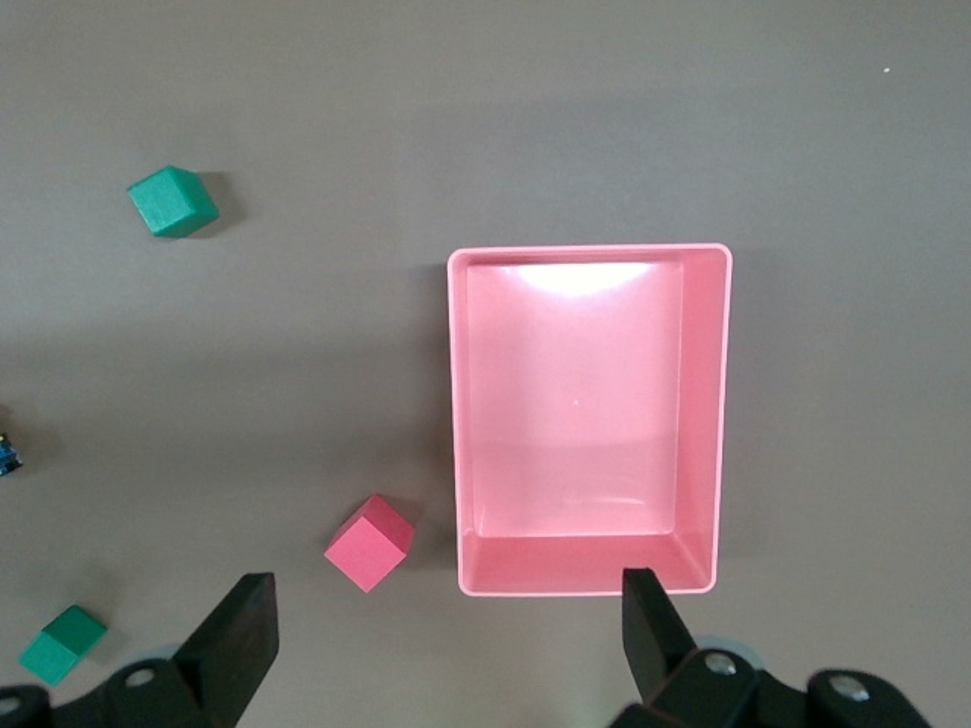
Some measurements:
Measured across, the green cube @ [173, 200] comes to 6.4 centimetres.
